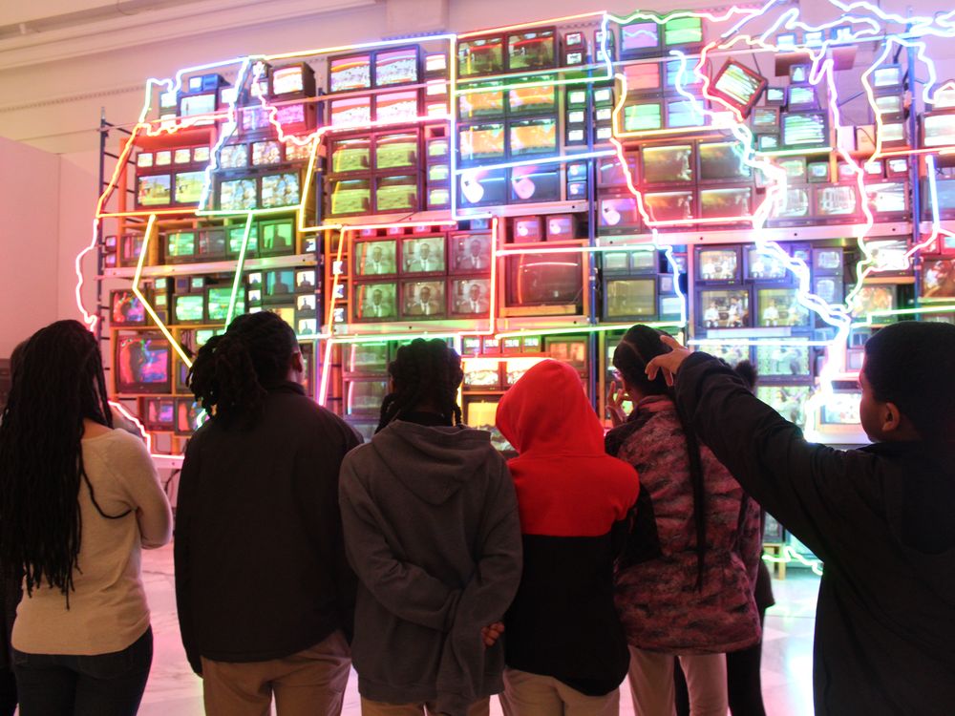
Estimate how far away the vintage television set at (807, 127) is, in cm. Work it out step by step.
Edges: (780, 129), (827, 129)
Actual size: about 33.3 cm
Size in the image = 827 - 780 = 47 px
Focal length: about 760 px
Depth = focal length * actual size / size in the image = 760 * 33.3 / 47 = 538.5 cm
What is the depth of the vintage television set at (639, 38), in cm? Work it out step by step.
Edges: (618, 40), (660, 40)
Actual size: about 30.8 cm
Size in the image = 660 - 618 = 42 px
Depth = focal length * actual size / size in the image = 760 * 30.8 / 42 = 557.3 cm
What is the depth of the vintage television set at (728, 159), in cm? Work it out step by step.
Edges: (699, 165), (749, 166)
Actual size: about 36.0 cm
Size in the image = sqrt((749 - 699)^2 + (166 - 165)^2) = 50 px
Depth = focal length * actual size / size in the image = 760 * 36.0 / 50 = 547.2 cm
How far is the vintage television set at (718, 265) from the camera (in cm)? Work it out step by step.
Edges: (696, 265), (741, 265)
Actual size: about 31.8 cm
Size in the image = 741 - 696 = 45 px
Depth = focal length * actual size / size in the image = 760 * 31.8 / 45 = 537.1 cm
